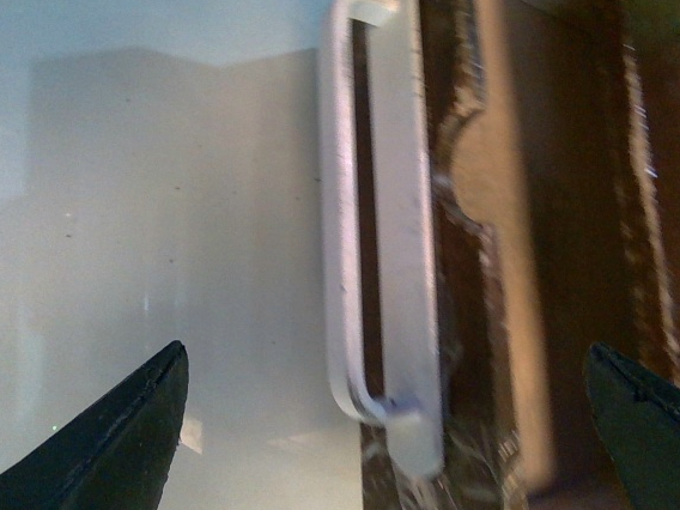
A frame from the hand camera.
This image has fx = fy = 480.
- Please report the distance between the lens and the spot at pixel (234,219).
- 34.1cm.
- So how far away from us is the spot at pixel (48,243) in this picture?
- 27.3cm.
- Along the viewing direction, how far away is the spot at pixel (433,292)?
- 17.2cm.
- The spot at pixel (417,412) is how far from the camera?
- 17.1cm.
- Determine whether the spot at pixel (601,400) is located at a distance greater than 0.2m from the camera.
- No.
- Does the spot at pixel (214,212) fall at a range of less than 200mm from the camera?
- No.
